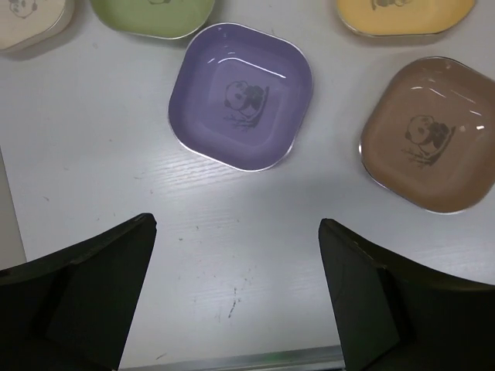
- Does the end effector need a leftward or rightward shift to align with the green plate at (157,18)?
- Left.
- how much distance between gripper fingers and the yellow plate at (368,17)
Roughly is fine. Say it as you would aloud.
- Thirty-one centimetres.
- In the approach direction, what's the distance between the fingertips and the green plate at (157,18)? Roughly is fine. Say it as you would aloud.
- Thirty centimetres.
